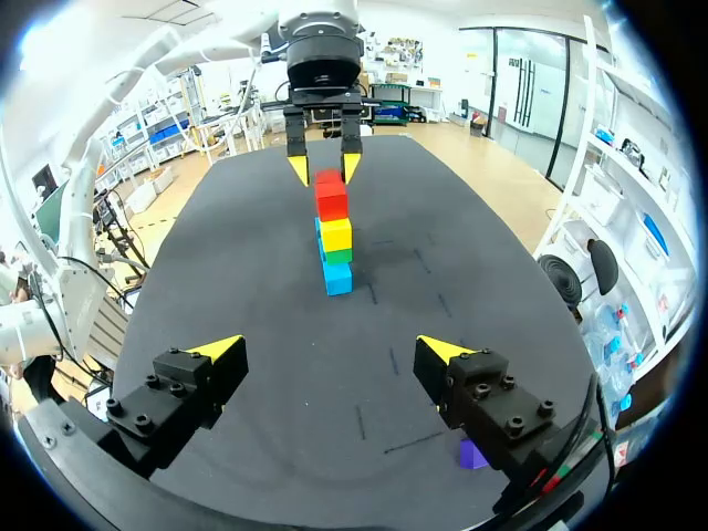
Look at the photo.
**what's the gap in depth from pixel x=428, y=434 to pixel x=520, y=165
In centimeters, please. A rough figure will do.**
229 centimeters

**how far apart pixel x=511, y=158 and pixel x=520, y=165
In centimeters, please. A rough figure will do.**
22 centimeters

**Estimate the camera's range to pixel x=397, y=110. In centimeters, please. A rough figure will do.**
342 centimeters

